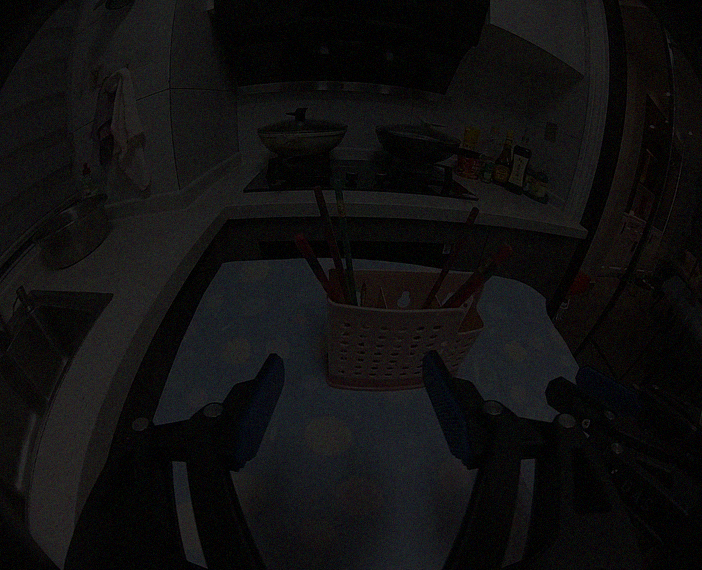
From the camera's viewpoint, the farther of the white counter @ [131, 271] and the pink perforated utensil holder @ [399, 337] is the white counter.
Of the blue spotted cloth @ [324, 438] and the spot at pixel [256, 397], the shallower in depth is the spot at pixel [256, 397].
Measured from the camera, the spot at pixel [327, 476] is 23.4 cm away.
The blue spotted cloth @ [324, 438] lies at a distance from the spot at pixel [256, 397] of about 23.0 cm.
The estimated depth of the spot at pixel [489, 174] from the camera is 103.7 cm.
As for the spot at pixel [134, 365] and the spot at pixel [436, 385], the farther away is the spot at pixel [134, 365].
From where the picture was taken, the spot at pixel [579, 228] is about 78.1 cm away.
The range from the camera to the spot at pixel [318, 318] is 42.4 cm.
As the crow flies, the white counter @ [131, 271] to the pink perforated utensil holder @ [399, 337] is 50.1 cm.
